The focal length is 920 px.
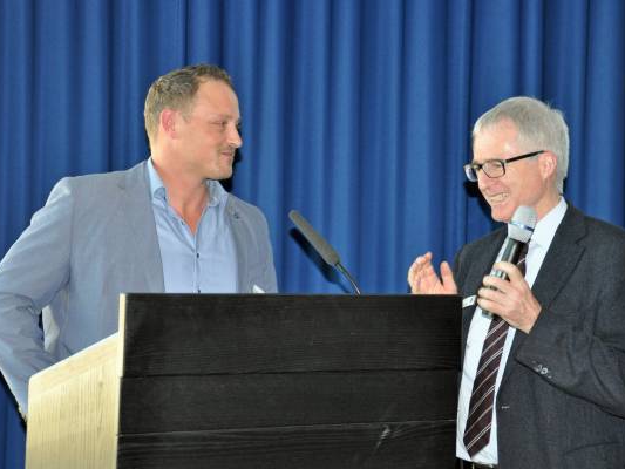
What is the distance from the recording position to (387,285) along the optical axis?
417cm

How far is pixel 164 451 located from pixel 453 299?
1.94 feet

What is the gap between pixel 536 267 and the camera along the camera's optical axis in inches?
116

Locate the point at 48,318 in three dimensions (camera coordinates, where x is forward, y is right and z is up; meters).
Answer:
(2.78, -0.79, -0.25)

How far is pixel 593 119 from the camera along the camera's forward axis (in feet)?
14.4

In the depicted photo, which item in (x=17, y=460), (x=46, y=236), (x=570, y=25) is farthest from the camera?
(x=570, y=25)

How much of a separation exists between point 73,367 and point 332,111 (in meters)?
2.60

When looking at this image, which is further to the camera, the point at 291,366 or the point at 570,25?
the point at 570,25

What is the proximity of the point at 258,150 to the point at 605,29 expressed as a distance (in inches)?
70.2

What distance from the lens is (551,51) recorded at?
443 centimetres

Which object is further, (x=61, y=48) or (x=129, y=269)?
(x=61, y=48)

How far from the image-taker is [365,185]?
4177mm

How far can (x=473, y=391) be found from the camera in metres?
2.93

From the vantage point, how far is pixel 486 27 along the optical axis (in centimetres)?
436

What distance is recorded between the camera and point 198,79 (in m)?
3.06

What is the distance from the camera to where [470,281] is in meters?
3.19

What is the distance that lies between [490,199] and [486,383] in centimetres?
61

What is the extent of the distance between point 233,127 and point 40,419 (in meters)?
1.40

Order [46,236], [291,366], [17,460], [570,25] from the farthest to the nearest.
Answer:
[570,25] > [17,460] > [46,236] > [291,366]

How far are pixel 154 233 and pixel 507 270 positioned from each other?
1.13m

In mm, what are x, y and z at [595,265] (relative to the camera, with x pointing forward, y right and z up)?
(2783, 850, -93)

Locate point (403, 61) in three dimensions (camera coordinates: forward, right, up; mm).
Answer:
(4244, 420, 794)

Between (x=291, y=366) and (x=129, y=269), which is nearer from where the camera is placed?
(x=291, y=366)
